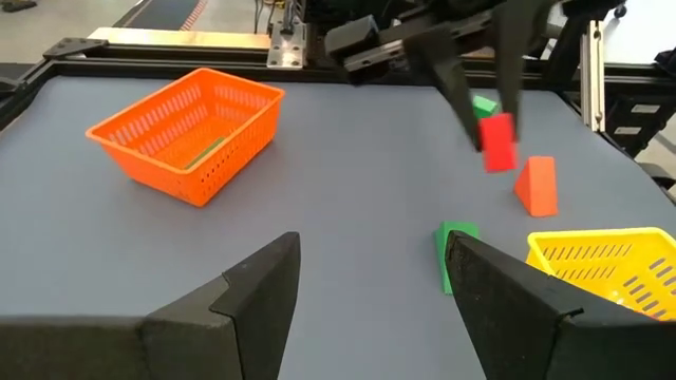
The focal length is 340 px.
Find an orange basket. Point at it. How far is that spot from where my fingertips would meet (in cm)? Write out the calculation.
Where the fingertips would meet: pixel (372, 253), depth ≈ 11.0 cm
Orange basket: pixel (184, 137), depth ≈ 38.1 cm
Ahead = object depth - fingertip depth = 38.1 - 11.0 = 27.1 cm
Right of the fingertips ≈ -18.5 cm
Down from the fingertips ≈ -8.1 cm
Straight-line distance = sqrt(ahead^2 + right^2 + down^2) = sqrt(27.1^2 + (-18.5)^2 + (-8.1)^2) = 33.8 cm
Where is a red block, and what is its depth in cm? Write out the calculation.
Location: (496, 126)
Edge pixels: (494, 115), (502, 170)
Apparent span = sqrt((502 - 494)^2 + (170 - 115)^2) = 56 px
Physical span ≈ 3.2 cm
Distance = focal length * physical span / apparent span = 340 * 3.2 / 56 = 19.4 cm
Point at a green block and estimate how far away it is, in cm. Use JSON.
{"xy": [484, 105], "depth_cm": 42.6}
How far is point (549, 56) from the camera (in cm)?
51.9
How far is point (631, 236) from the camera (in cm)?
25.3
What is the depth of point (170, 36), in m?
0.570
